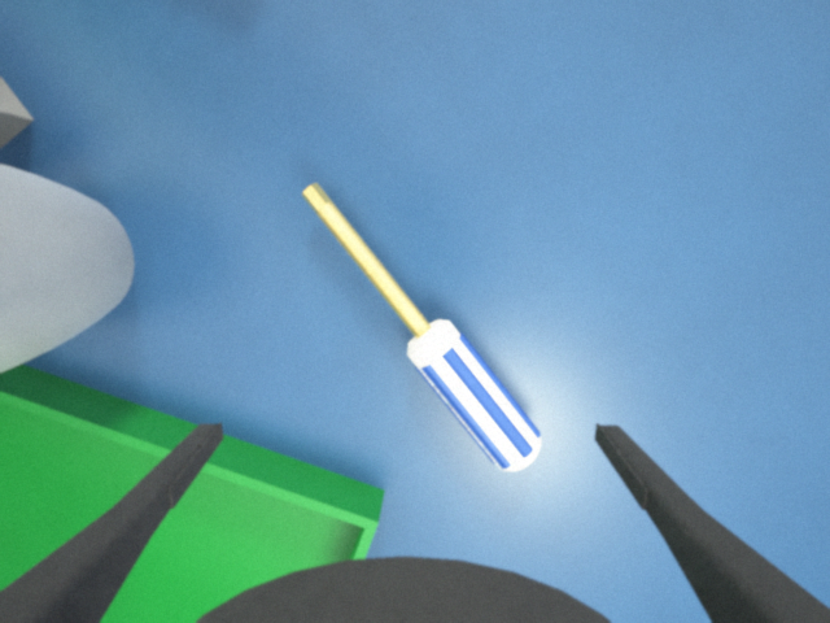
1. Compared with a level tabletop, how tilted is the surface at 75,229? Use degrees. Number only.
83
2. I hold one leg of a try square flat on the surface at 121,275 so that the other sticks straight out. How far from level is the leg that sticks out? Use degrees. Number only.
14
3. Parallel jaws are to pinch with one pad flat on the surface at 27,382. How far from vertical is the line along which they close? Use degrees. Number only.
90
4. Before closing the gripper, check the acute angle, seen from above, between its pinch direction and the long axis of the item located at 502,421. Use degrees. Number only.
51
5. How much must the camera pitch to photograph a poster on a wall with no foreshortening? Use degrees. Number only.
79
